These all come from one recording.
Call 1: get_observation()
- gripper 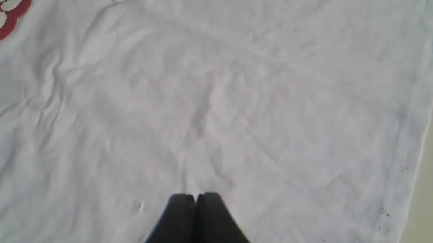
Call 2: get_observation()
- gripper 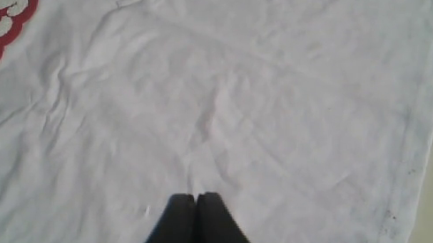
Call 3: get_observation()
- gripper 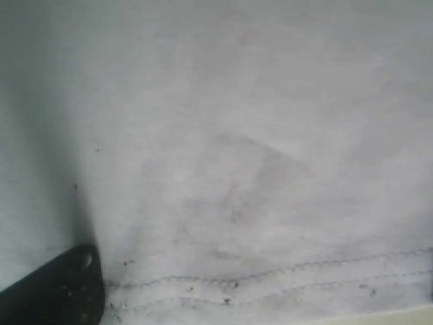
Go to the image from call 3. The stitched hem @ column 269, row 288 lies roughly 0.4 cm from the fingertips.
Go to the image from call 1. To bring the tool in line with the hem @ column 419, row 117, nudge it right.
